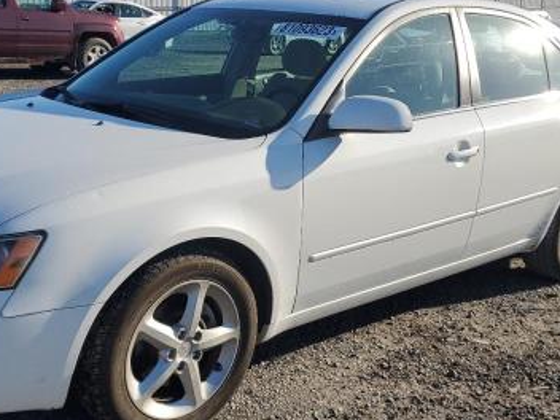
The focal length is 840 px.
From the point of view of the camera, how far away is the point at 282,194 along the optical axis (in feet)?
11.1

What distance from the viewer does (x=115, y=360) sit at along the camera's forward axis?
9.70 ft

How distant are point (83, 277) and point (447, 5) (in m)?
2.54

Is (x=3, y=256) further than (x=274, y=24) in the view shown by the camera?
No

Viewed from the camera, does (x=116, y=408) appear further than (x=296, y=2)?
No

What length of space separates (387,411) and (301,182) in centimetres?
107

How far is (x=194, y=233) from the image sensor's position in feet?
10.1

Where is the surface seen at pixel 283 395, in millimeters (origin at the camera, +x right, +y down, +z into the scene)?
(16, 817, 3715)

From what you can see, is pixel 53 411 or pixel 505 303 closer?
pixel 53 411

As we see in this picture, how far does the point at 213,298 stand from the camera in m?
3.31

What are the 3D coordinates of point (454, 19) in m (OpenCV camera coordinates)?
(0.89, -0.97, 4.39)

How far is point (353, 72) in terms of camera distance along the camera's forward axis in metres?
3.79

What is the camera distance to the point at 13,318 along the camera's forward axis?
8.88ft

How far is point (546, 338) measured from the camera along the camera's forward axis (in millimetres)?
4548

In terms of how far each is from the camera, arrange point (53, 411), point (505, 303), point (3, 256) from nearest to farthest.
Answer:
point (3, 256) → point (53, 411) → point (505, 303)

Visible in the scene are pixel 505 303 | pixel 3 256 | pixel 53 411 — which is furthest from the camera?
pixel 505 303

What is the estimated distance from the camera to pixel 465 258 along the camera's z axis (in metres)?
4.47

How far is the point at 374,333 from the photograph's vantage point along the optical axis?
4.43 metres

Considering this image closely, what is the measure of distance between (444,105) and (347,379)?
1.41 meters

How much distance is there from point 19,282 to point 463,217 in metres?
2.37

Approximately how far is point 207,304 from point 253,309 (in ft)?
0.62

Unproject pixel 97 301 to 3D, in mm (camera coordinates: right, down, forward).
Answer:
(-624, 313, 2854)

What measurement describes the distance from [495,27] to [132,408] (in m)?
2.89
